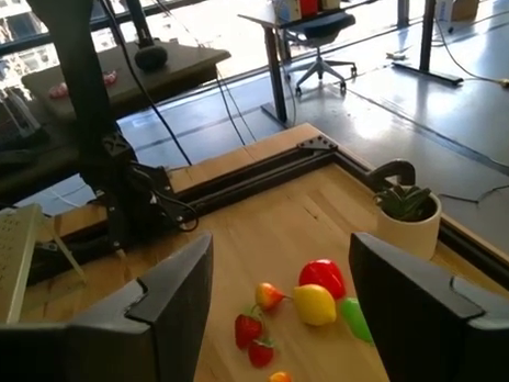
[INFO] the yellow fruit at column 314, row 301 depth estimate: 16 inches
